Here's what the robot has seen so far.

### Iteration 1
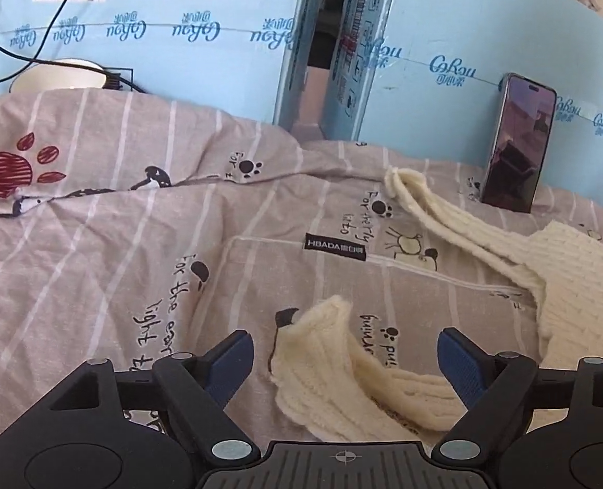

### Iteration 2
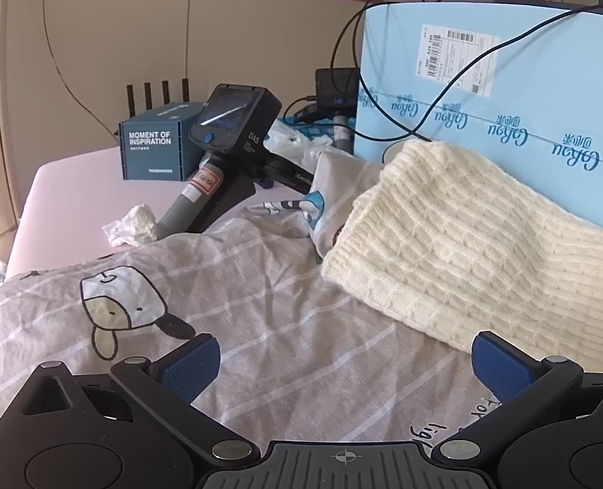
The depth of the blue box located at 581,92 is 27.3 centimeters.
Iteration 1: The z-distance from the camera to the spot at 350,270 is 26.4 centimeters.
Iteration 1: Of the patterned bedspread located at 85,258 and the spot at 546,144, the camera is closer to the patterned bedspread located at 85,258.
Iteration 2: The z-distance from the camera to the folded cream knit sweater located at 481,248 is 27.7 centimeters.
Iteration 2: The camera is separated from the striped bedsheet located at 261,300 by 29.5 centimeters.
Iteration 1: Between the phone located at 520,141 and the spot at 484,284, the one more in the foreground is the spot at 484,284.
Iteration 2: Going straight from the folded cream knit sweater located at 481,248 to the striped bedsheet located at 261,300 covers 17.4 centimeters.
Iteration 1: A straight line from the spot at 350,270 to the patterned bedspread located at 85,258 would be 17.9 centimeters long.
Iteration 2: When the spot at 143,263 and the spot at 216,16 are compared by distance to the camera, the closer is the spot at 143,263.
